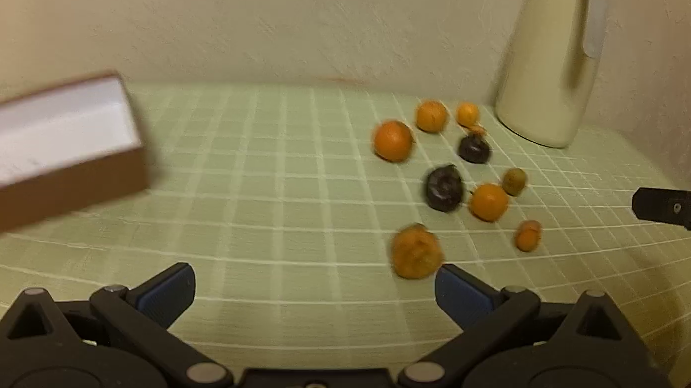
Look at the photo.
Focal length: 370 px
Which way must the camera pan, left or right, for the cream thermos jug to arrive at the middle of the frame?
right

Which direction word would mislead someone about where the dark wrinkled fruit at (443, 181) is relative to the cream thermos jug, right or left?
right

